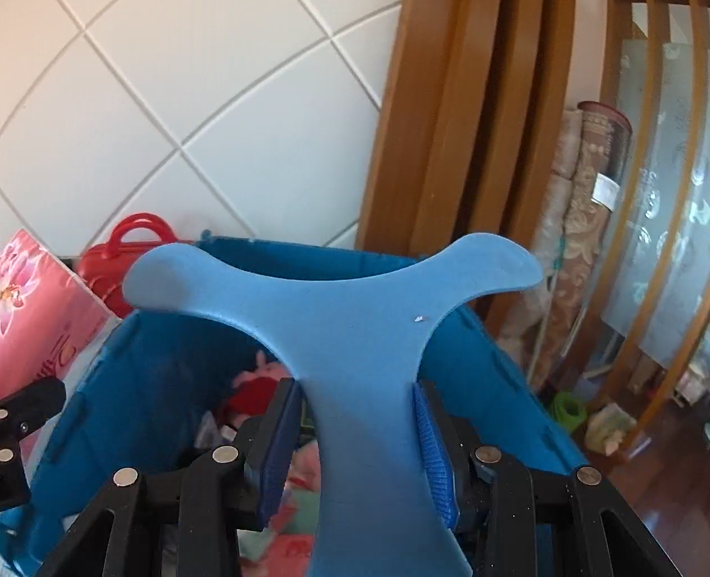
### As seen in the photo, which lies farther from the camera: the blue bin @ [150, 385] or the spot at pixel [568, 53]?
spot at pixel [568, 53]

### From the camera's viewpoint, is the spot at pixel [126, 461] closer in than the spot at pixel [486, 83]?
Yes.

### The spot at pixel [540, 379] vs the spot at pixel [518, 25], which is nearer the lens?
spot at pixel [518, 25]

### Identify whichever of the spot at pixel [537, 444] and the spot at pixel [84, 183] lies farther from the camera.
spot at pixel [84, 183]

